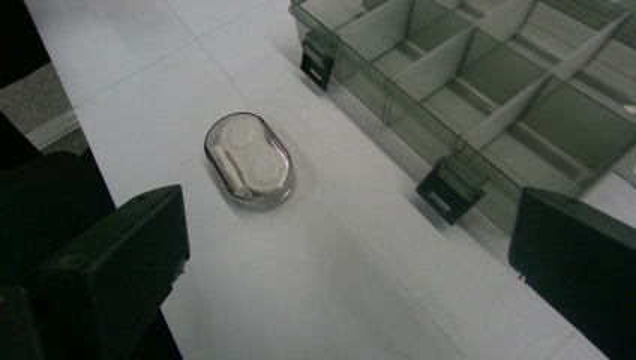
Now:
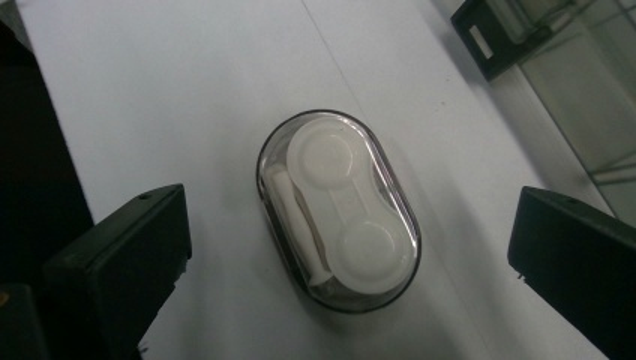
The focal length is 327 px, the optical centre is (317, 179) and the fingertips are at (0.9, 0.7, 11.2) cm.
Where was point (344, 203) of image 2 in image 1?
[251, 152]
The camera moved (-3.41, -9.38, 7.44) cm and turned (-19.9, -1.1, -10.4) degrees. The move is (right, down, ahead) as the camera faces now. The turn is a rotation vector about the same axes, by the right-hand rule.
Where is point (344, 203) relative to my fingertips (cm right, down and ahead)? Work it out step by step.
Same point in image 1: (251, 152)
Lens distortion: small
Corrected for the turn = (251, 152) rotated by (19.9, 1.1, 10.4) degrees = (269, 17)
Parallax in y = 17 - 203 = -186 px
Pixels from centre = 17 - 179 = -162 px
Depth = (focal length * move down - pixels from centre * move ahead) / parallax = (327 * (-9.38) - (-162) * 7.44) / (-186) = (-3067.26 - (-1205.28)) / (-186) = -1861.98 / (-186) = 10.0 cm
Right of the camera = (x - centre x) * depth / focal length = (344 - 317) * 10.0 / 327 = 0.8 cm
Down from the camera = (y - centre y) * depth / focal length = (203 - 179) * 10.0 / 327 = 0.7 cm
Offset = (right, down, depth) - fingertips = (0.8, 0.7, 10.0) - (0.9, 0.7, 11.2) = (-0.1, 0.0, -1.2) cm
Between the fingers? yes
